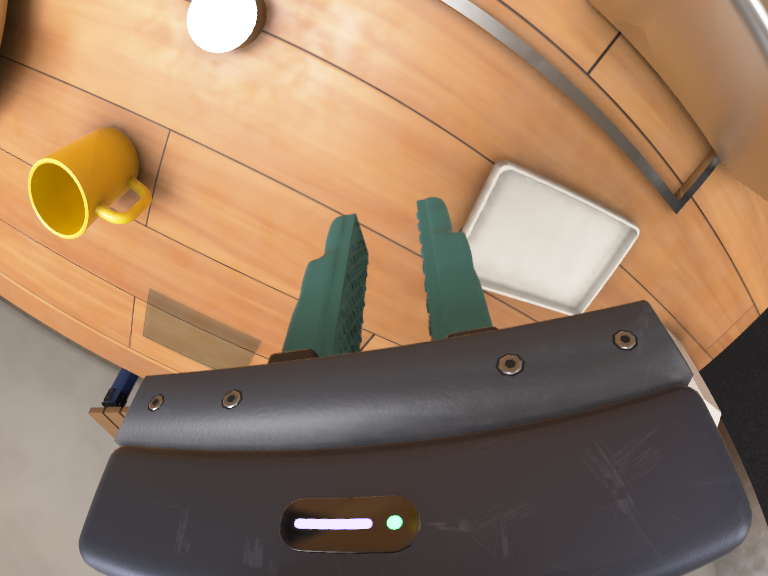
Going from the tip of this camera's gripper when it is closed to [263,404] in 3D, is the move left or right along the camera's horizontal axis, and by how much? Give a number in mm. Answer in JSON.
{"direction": "left", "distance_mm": 25}

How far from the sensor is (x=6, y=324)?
5.348 feet

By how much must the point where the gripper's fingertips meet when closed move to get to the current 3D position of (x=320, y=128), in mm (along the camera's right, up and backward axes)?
(-58, 113, -157)

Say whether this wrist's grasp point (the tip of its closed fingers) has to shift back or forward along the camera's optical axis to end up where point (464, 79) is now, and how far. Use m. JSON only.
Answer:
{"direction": "forward", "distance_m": 0.128}

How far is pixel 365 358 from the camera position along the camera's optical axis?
68 millimetres

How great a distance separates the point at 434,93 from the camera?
11.31 inches

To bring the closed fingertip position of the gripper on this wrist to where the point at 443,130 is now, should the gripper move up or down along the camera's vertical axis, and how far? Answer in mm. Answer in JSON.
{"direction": "up", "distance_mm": 111}

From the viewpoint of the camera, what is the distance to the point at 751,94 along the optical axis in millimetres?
135

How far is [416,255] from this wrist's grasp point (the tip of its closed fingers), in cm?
23.9

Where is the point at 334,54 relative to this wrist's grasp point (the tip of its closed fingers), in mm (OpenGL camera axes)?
(-43, 164, -117)

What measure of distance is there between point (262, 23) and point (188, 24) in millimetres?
60

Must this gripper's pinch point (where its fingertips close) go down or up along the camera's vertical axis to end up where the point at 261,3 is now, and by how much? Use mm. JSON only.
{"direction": "up", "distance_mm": 196}

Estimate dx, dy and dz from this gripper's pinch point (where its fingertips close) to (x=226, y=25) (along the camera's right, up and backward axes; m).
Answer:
(-0.123, 0.176, -0.077)

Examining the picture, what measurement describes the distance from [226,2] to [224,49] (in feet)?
0.127

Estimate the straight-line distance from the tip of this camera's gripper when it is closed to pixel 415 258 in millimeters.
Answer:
241

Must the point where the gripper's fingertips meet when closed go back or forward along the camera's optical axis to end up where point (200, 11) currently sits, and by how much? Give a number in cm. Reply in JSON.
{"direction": "forward", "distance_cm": 6.7}

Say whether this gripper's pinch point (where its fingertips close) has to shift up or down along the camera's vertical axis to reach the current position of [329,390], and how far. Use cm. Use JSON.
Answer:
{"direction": "down", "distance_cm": 4.1}

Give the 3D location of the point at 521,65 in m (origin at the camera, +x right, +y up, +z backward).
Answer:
(0.114, 0.184, -0.267)

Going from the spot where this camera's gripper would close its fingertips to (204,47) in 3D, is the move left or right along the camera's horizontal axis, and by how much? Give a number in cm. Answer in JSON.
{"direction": "left", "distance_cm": 14.4}

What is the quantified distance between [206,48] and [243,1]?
48 millimetres
